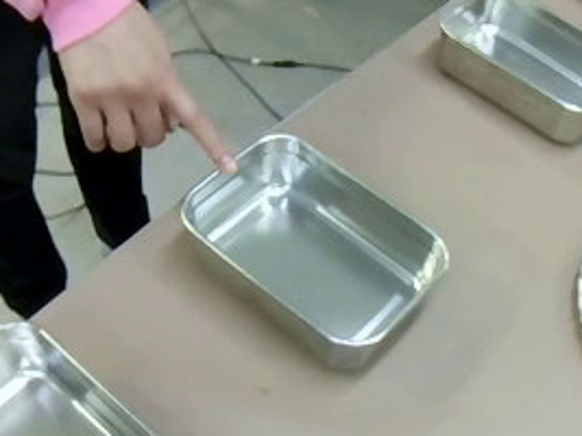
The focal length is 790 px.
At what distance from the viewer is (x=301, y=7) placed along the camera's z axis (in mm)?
2278

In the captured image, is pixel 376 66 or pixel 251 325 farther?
pixel 376 66

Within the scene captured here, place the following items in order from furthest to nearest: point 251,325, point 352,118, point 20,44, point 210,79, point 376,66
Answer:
point 210,79, point 20,44, point 376,66, point 352,118, point 251,325

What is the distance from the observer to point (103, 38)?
0.575 meters

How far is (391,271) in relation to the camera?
62.1 cm

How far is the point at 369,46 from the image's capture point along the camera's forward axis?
86.42 inches

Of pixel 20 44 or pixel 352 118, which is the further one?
pixel 20 44

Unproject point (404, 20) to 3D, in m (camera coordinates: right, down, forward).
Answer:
(0.328, -0.590, 2.287)

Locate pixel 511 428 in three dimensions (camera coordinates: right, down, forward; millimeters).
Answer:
(163, 154, 555)

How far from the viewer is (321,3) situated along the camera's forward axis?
2.304 m

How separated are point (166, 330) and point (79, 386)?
0.288ft

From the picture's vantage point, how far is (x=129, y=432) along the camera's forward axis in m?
0.497

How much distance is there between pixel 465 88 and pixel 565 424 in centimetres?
36.4

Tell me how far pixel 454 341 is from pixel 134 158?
0.978 m

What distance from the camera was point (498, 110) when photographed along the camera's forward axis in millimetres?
766

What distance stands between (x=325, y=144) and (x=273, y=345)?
21.4 centimetres

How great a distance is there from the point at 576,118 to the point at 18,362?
1.739ft

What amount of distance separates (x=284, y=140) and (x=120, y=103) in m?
0.134

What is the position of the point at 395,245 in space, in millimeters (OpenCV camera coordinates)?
(82, 21, 616)

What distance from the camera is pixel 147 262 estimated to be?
2.025 feet

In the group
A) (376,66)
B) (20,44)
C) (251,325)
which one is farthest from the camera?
(20,44)

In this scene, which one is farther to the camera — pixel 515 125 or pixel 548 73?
pixel 548 73

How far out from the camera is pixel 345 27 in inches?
88.35
